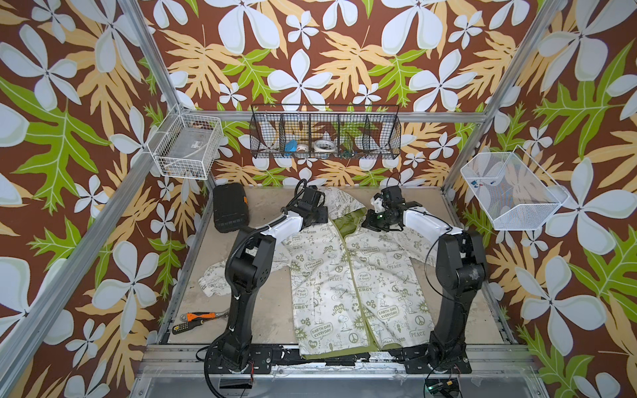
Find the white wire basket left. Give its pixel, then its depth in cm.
(186, 144), 87.3 cm
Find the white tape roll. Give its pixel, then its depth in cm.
(320, 145), 100.7 cm
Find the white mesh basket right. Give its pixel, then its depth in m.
(502, 181), 0.892 m
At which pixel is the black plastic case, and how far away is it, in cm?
(230, 200), 110.6 cm
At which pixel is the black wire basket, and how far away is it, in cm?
(341, 131), 99.5 cm
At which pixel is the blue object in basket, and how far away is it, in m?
(291, 146), 0.940 m
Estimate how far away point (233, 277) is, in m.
0.581
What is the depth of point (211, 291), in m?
0.882
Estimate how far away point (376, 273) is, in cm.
93.2
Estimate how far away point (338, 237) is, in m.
1.025
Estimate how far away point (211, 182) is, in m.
1.212
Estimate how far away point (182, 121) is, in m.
0.934
